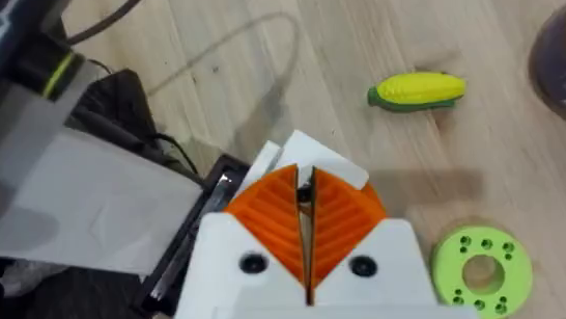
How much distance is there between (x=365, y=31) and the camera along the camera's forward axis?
0.389 m

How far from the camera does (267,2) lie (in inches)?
16.20

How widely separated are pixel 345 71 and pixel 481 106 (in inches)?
5.43

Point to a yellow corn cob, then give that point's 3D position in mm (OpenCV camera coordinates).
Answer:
(419, 88), at (125, -65, 344)

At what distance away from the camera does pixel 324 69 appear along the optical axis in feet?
1.299

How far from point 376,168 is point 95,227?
10.80 inches

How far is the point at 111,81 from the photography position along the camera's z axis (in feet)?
1.425

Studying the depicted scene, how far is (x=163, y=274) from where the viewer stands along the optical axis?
8.37 inches

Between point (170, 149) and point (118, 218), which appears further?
point (170, 149)

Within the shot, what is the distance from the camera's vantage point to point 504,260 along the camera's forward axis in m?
0.341

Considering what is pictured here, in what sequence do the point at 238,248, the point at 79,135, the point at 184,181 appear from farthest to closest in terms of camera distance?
the point at 184,181, the point at 79,135, the point at 238,248

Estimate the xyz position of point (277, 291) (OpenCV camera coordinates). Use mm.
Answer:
(-2, 37, 106)

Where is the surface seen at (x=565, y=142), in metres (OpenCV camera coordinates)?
(0.268, -0.016, 0.348)

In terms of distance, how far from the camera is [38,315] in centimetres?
152.4

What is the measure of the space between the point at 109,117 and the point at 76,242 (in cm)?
29.0

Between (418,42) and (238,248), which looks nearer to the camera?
(238,248)

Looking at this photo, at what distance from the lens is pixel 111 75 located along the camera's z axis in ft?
1.428

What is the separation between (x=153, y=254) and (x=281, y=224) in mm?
103
